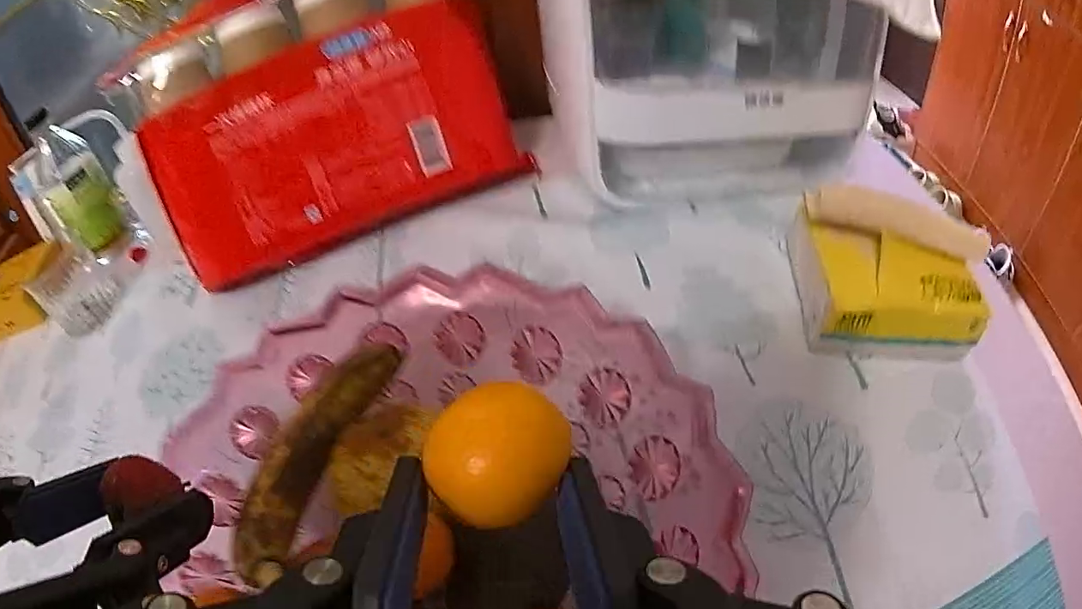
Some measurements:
Determine whether the large orange at pixel 496,450 is wider than 7 centimeters. Format: JSON
=> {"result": false}
When you look at this picture and think about how far things are from the camera, which would you say is nearer, the large orange at pixel 496,450 or the yellow tissue box at pixel 873,292? Format: JSON
=> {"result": "large orange"}
